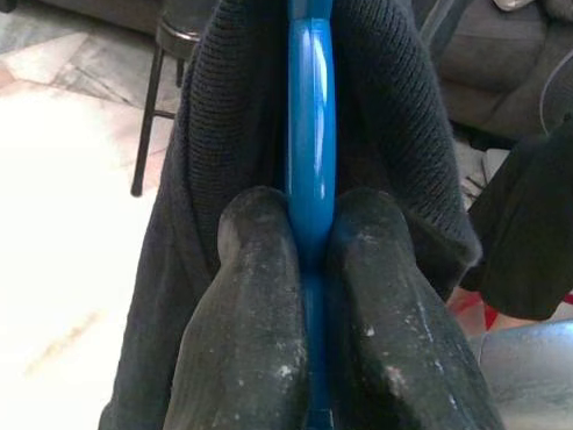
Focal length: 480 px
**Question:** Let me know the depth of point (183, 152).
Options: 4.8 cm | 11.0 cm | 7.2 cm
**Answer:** 11.0 cm

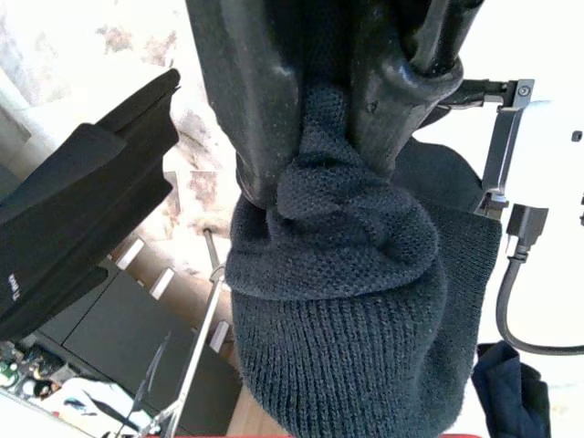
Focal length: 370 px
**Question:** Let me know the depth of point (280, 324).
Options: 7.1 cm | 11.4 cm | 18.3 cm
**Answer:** 7.1 cm

